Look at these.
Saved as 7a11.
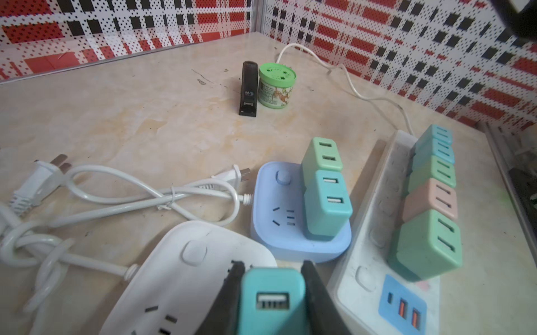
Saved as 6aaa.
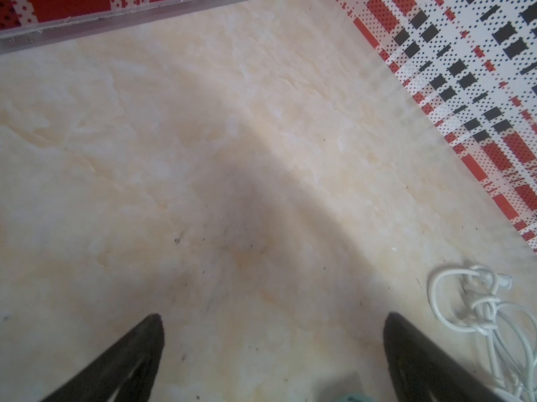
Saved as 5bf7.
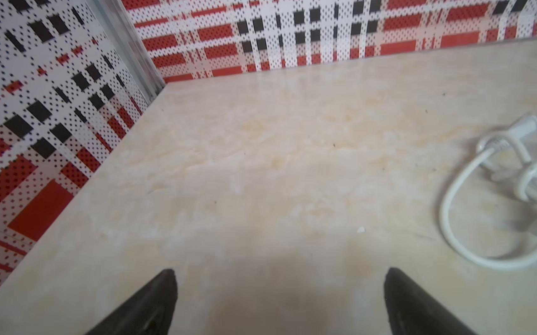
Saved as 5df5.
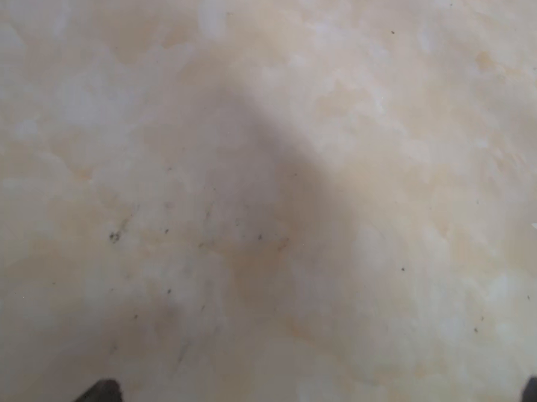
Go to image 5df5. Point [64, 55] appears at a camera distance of 17.1 centimeters.
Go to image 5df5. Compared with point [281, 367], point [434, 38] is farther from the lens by 9.0 centimeters.
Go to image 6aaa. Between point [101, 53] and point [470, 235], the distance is 50.9 centimeters.
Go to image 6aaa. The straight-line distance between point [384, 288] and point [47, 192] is 27.7 centimeters.
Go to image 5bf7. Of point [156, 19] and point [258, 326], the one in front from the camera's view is point [258, 326].
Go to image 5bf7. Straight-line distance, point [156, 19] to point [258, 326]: 49.4 centimeters.
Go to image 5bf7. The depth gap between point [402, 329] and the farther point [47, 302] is 11.2 centimeters.
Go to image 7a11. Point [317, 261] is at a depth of 18.2 centimeters.
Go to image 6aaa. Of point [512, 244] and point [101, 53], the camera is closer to point [101, 53].
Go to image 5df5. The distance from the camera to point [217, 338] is 15.8 centimeters.
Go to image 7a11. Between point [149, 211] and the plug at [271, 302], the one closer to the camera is the plug at [271, 302].
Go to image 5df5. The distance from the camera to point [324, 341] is 17.0 centimeters.
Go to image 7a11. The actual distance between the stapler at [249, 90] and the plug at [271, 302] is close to 29.0 centimeters.
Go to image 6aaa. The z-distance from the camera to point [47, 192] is 13.3 centimeters.
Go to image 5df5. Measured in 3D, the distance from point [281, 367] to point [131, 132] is 10.5 centimeters.
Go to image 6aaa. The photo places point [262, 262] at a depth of 17.9 centimeters.
